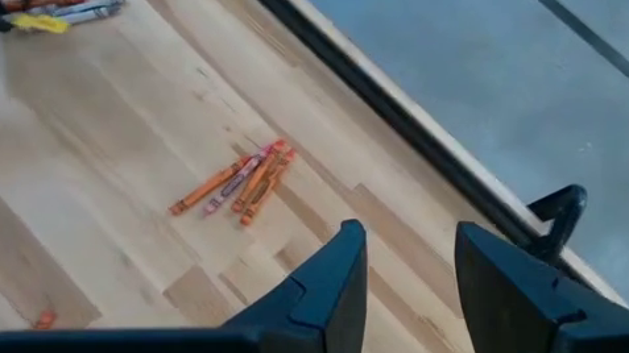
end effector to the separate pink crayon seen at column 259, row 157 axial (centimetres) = 31
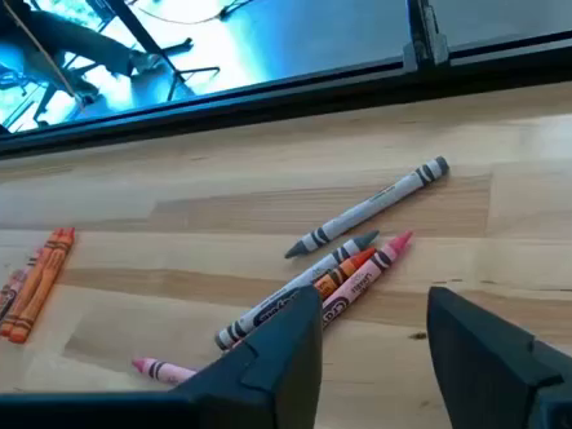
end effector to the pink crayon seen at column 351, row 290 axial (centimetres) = 7
